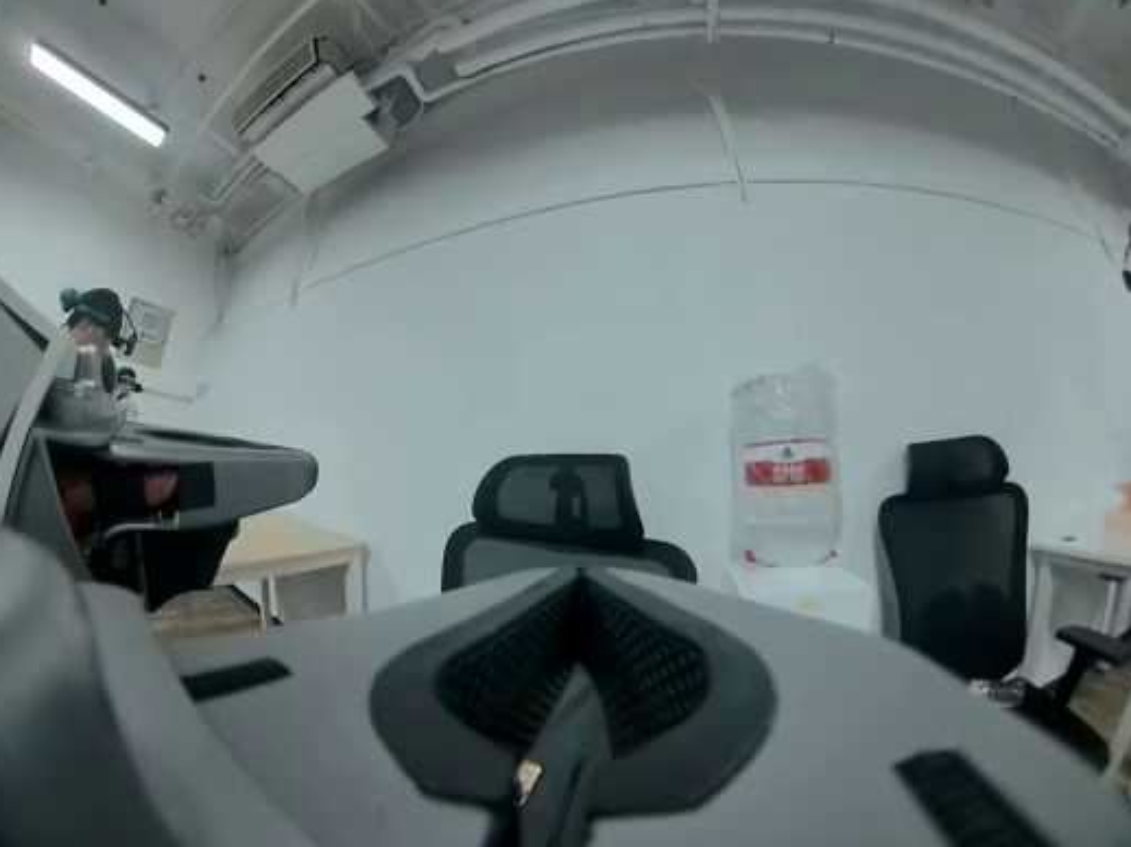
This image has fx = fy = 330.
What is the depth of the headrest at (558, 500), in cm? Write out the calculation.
True span ≈ 16.7 cm
Opposite edges: (558, 455), (558, 542)
Span in pixels = 542 − 455 = 87 px
Depth = focal length × true span / span in pixels = 330 × 16.7 / 87 = 63.3 cm
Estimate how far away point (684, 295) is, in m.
0.968
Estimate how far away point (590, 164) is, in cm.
117.5
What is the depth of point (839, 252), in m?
0.848
